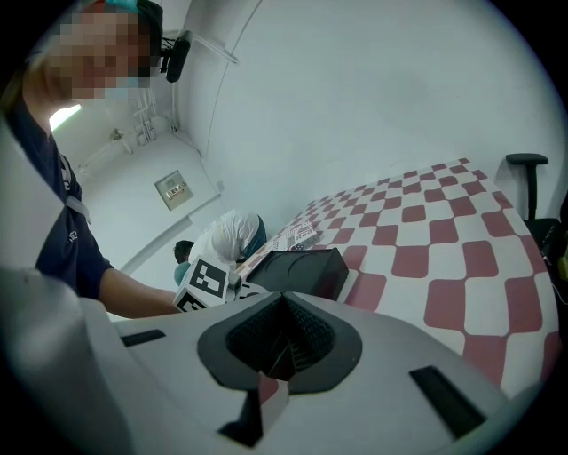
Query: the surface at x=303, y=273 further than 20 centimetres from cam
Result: Yes.
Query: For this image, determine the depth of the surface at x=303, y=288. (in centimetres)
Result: 24.3 centimetres.
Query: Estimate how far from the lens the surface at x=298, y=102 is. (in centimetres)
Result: 62.5 centimetres.
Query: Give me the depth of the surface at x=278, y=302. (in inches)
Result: 4.0 inches.
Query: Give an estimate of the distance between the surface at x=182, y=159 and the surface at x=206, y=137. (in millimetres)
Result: 753 millimetres.
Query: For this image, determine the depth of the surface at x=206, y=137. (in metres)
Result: 1.496 metres.
